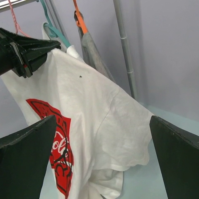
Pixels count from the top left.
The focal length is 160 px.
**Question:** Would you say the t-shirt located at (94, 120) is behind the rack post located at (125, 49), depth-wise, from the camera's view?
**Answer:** no

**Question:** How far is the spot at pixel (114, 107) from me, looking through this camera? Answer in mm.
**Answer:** 350 millimetres

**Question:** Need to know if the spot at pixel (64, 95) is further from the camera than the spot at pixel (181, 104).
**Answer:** no

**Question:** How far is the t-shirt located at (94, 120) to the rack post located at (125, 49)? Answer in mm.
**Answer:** 257 millimetres

